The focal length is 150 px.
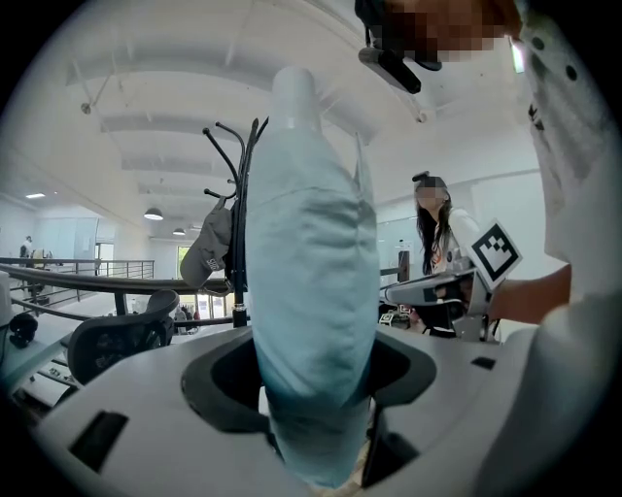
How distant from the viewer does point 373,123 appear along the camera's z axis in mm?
2161

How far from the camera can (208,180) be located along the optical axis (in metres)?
3.63

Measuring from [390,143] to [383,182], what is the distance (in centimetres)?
80.5

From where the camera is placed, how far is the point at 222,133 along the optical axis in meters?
2.37

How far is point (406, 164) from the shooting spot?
211.8 centimetres

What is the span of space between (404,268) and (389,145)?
233.8cm

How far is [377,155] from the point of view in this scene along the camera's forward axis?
2518 millimetres

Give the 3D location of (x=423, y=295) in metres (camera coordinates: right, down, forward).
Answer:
(0.148, 0.061, 0.161)

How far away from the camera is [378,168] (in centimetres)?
254.2

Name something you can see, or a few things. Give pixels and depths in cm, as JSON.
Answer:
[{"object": "stand", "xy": [238, 204], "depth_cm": 45.2}]

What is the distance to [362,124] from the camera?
7.286 feet

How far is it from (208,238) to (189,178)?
4848 millimetres

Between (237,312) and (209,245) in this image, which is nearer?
(209,245)

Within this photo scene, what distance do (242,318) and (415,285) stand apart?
1.596ft

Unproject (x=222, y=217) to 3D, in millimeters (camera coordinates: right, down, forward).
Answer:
(-278, -99, 413)

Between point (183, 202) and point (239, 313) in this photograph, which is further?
point (183, 202)

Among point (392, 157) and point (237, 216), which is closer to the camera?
point (237, 216)

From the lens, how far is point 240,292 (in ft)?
1.47
